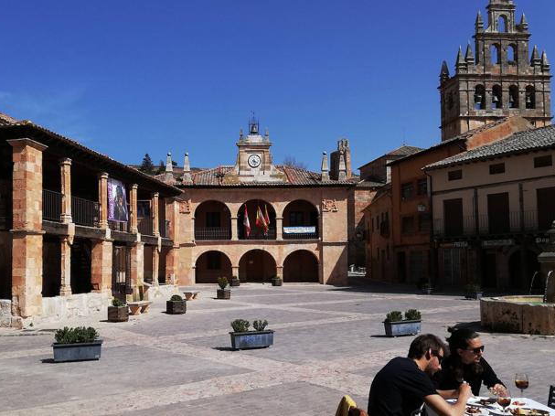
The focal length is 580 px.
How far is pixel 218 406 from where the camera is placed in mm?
8463

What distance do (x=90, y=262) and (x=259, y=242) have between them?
16863mm

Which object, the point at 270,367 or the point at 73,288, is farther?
the point at 73,288

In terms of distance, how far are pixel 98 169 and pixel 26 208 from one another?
6.38 m

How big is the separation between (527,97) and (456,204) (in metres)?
28.0

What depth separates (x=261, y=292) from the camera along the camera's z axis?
37994mm

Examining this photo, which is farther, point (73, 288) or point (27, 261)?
point (73, 288)

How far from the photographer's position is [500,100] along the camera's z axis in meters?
58.1

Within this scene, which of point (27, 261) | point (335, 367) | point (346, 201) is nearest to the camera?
point (335, 367)

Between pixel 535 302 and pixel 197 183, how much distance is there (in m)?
32.2

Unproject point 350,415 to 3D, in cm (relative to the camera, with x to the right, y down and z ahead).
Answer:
(55, 157, 443)

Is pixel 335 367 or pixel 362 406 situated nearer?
pixel 362 406

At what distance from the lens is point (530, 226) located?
104 ft

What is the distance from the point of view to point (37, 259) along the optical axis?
65.3 ft

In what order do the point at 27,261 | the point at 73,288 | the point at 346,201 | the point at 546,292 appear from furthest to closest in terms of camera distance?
the point at 346,201, the point at 73,288, the point at 27,261, the point at 546,292

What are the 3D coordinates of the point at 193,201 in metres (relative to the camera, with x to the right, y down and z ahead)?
(-6.55, -0.50, 45.49)

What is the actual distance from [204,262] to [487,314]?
3361 centimetres

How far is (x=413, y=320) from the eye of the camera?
51.2ft

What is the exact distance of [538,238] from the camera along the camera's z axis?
1206 inches

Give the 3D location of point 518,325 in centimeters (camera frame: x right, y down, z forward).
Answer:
(626, 306, 1521)

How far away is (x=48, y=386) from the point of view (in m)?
10.1

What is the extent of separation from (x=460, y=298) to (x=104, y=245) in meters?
17.5

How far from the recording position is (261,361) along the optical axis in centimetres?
1218
